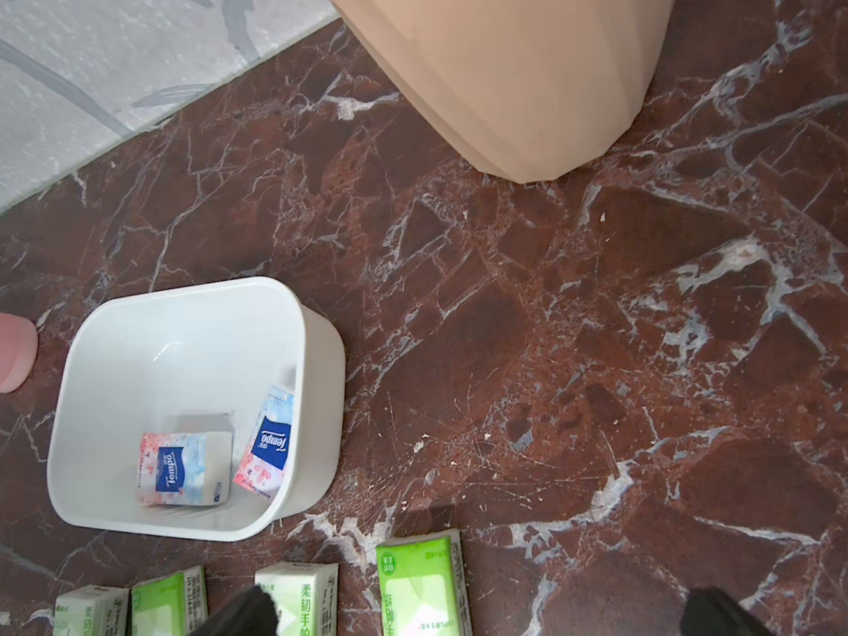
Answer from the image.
Prompt: Looking down the gripper's axis, how far ahead of the tips is the white storage box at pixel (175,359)? Use a full sentence.
Response: Depth-wise, along the approach, the white storage box lies in front of the fingers by 295 millimeters.

Prompt: Tell me the sideways offset of the white storage box relative to the end effector. Use a full sentence.
Response: The left/right displacement of the white storage box relative to the tool tip is 286 millimeters to the left.

